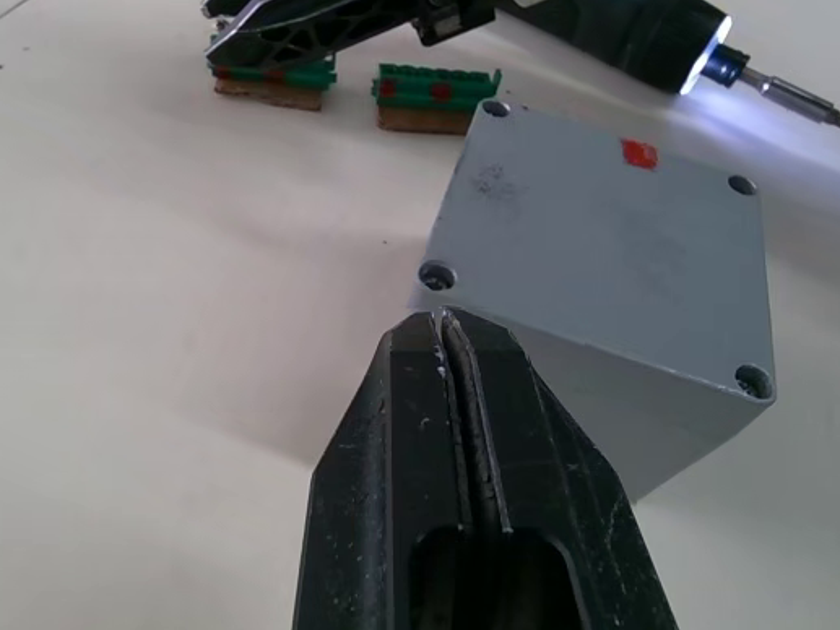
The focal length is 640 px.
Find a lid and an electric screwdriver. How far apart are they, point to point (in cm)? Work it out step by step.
Lid: pixel (608, 237), depth ≈ 14.5 cm
Electric screwdriver: pixel (653, 38), depth ≈ 27.4 cm
Gap across the image ≈ 11.6 cm
Depth gap = 27.4 - 14.5 = 12.9 cm
Straight-line distance = √(gap across the image² + depth gap²) = √(11.6² + 12.9²) = 17.3 cm
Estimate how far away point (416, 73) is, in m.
0.241
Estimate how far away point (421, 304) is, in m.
0.122
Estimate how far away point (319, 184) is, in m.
0.226
